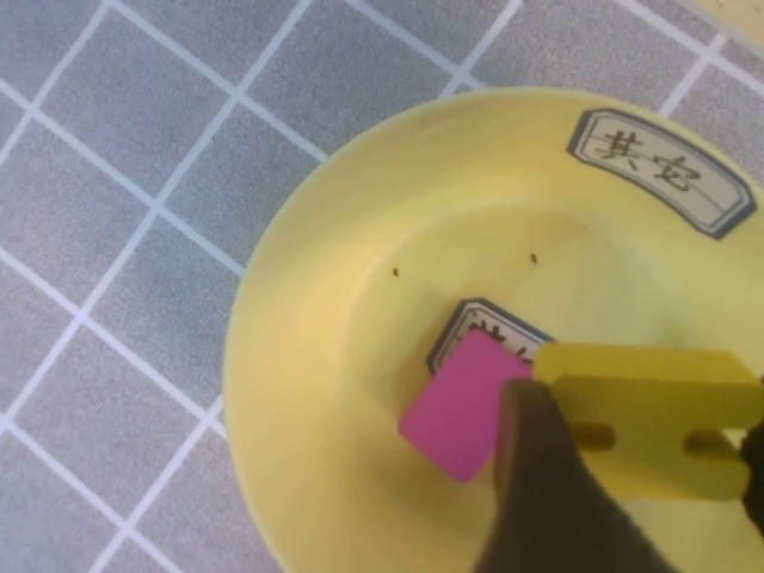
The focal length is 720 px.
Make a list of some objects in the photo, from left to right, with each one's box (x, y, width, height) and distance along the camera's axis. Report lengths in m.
- yellow plate: [224, 88, 540, 485]; 0.182 m
- pink block: [399, 329, 133, 153]; 0.177 m

